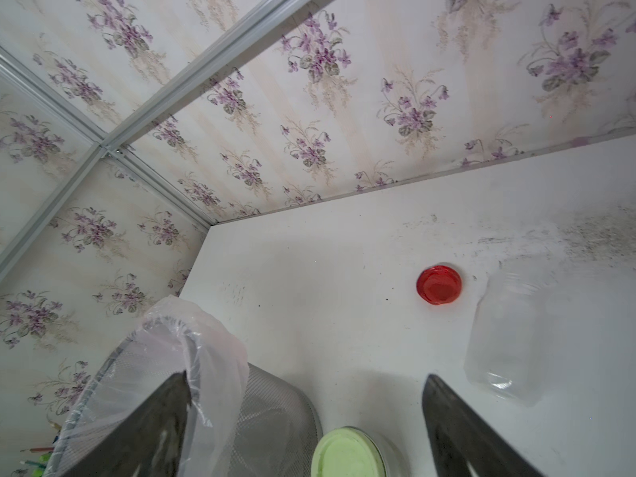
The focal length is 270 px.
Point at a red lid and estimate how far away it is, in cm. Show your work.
Location: (439, 284)
Opposite edges: (439, 265), (439, 304)
Size in the image = 304 − 265 = 39 px
Actual size ≈ 6.0 cm
Distance = focal length × actual size / size in the image = 270 × 6.0 / 39 = 41.5 cm
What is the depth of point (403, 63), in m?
0.442
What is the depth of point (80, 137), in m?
0.726
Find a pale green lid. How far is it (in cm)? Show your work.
Location: (346, 456)
Opposite edges: (314, 452), (378, 452)
Size in the image = 378 − 314 = 64 px
Actual size ≈ 7.2 cm
Distance = focal length × actual size / size in the image = 270 × 7.2 / 64 = 30.4 cm
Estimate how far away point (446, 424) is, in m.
0.075
